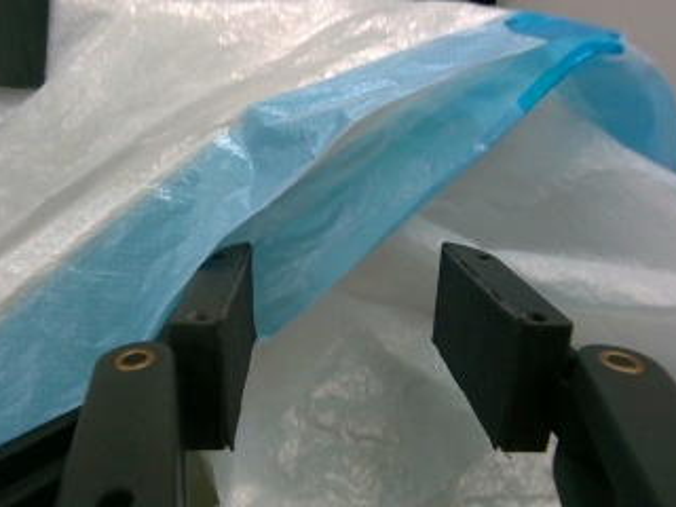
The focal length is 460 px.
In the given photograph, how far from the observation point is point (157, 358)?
0.064m

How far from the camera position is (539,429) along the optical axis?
2.88 inches

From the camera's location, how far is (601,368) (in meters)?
0.065

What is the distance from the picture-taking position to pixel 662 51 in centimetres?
145.4

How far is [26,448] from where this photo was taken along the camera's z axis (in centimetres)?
5.5

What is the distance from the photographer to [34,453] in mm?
56

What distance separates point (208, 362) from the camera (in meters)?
0.067

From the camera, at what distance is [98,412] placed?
0.053m

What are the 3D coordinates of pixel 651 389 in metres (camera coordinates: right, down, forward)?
(0.040, 0.018, 0.062)

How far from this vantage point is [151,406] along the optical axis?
0.180ft
